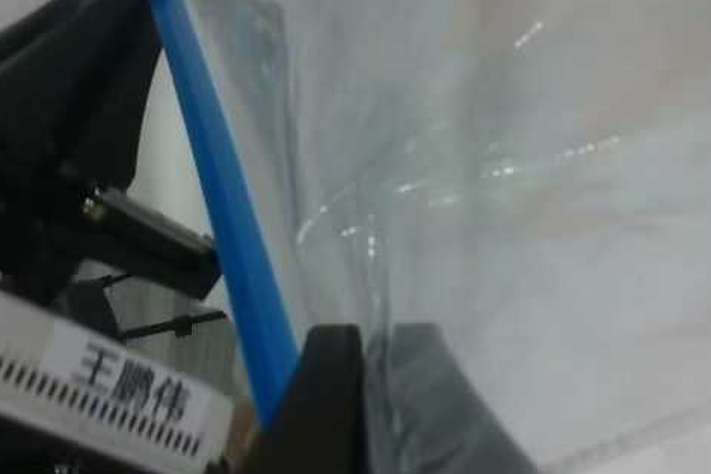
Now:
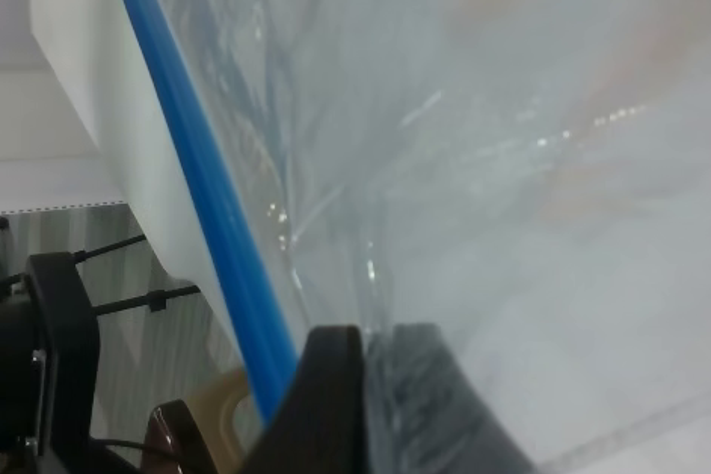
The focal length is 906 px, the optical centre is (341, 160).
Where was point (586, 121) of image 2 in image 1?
[613, 152]
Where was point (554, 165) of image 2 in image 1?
[581, 196]
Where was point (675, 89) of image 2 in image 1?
[702, 121]
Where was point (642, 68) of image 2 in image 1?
[668, 100]
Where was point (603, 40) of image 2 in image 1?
[628, 72]
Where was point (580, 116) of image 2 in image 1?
[607, 148]
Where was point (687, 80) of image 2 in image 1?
out of view
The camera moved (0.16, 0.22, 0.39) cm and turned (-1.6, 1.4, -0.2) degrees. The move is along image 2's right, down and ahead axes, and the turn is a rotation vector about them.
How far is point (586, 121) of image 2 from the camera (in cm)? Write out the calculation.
In image 1: (613, 152)
Lens distortion: small
Without the rotation = (613, 152) rotated by (1.6, -1.4, 0.2) degrees = (589, 128)
Shift in y = 128 − 121 = 7 px, too small to triangulate
Depth ≈ 28.5 cm
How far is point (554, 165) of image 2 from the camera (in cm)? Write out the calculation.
In image 1: (581, 196)
Lens distortion: small
Without the rotation = (581, 196) rotated by (1.6, -1.4, 0.2) degrees = (557, 171)
Shift in y = 171 − 165 = 6 px, too small to triangulate
Depth ≈ 29.2 cm
